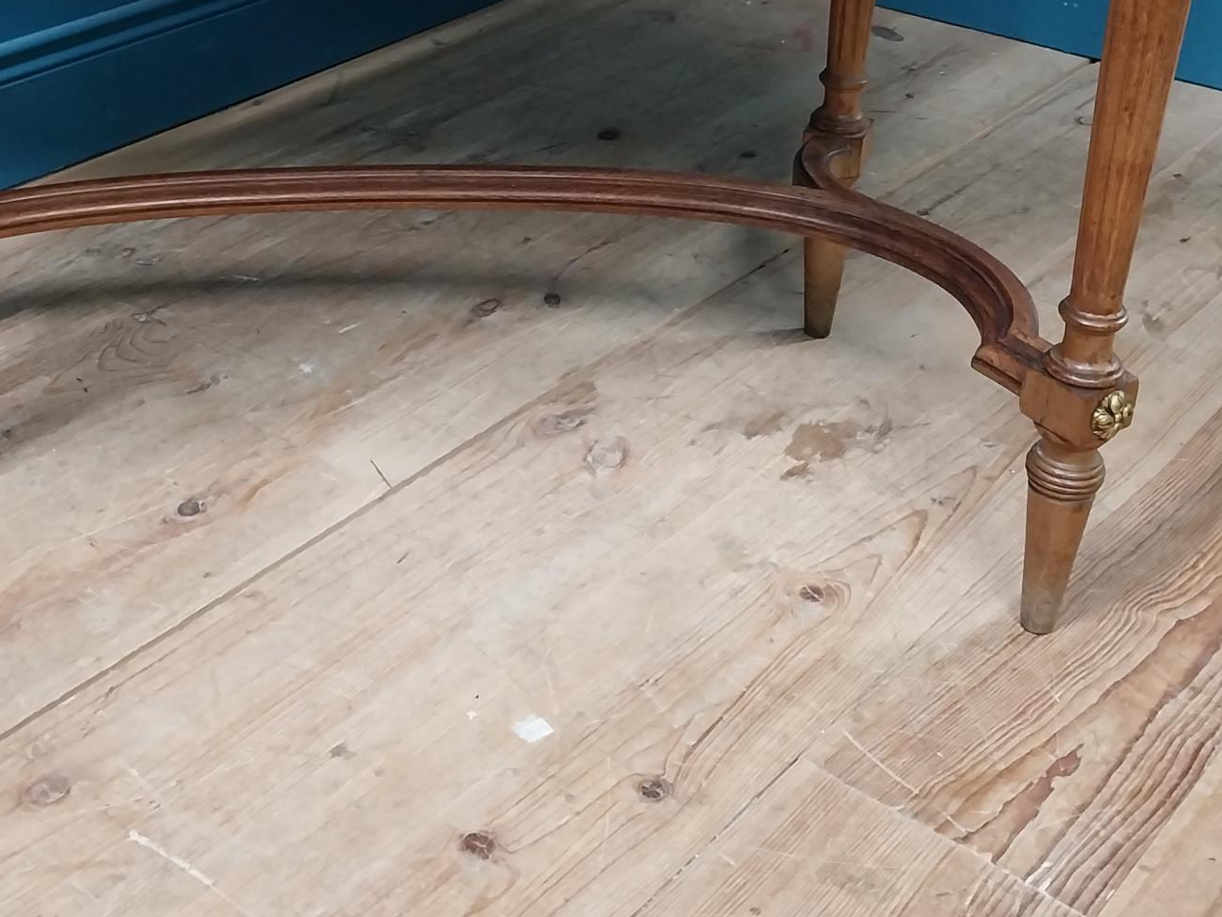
What's the end-to-end length of the tapered leg foot at (1054, 524)?
0.4 ft.
So how far away from us is the tapered leg foot at (1054, 524) in this picture?
4.7 ft.
Need depth of the fluted tapered leg at (1133, 76) from the camera.
4.4 ft.
